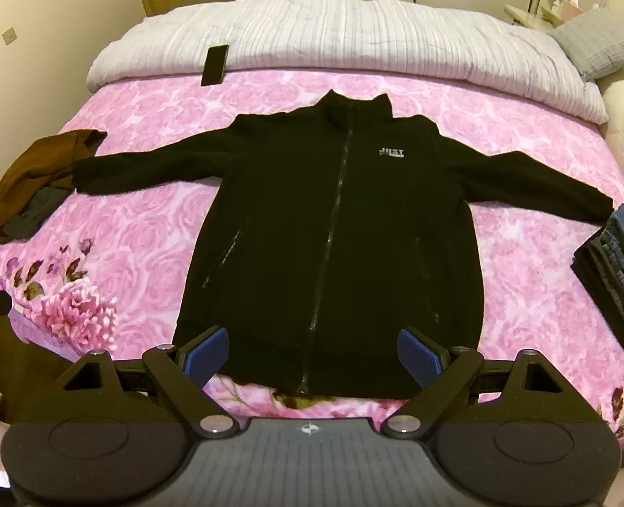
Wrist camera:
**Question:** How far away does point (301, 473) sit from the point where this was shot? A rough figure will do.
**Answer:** About 42mm.

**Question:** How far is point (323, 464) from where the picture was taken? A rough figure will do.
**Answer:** About 44mm.

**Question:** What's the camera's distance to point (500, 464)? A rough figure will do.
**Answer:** About 44mm.

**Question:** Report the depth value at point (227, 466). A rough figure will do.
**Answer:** About 43mm.

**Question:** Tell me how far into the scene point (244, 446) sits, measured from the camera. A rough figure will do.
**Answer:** About 48mm.

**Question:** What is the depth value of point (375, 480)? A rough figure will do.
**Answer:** About 41mm.

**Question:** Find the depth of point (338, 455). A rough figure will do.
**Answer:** About 47mm.

